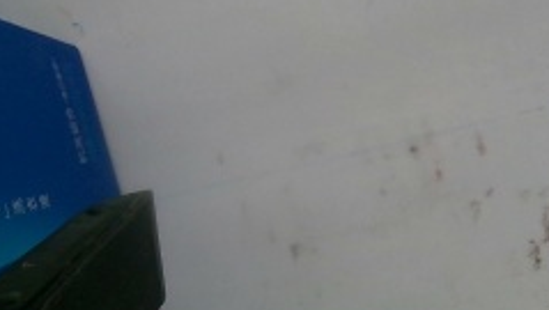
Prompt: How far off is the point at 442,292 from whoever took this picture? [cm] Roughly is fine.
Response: Approx. 24 cm

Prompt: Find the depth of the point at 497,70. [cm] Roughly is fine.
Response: Approx. 23 cm

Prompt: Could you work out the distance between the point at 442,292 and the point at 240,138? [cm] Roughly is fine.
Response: Approx. 13 cm

